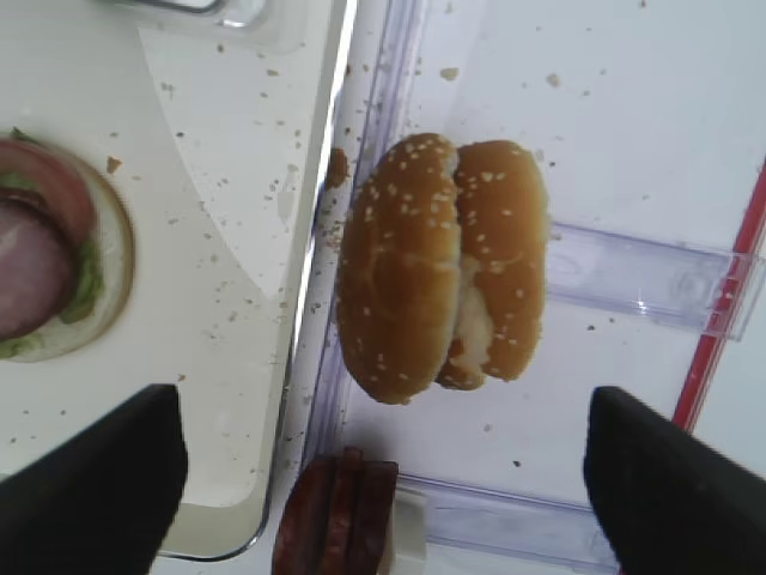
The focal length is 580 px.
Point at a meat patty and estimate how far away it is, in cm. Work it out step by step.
Location: (38, 268)
Endpoints: (38, 211), (38, 327)
Span in the image = 327 - 211 = 116 px
Real span ≈ 4.4 cm
Distance from the camera = focal length * real span / span in the image = 580 * 4.4 / 116 = 22.0 cm
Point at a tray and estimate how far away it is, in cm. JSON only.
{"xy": [563, 78], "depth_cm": 23.8}
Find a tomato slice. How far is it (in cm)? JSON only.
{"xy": [62, 188], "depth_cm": 22.4}
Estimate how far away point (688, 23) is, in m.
0.233
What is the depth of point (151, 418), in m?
0.103
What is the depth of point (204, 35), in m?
0.233
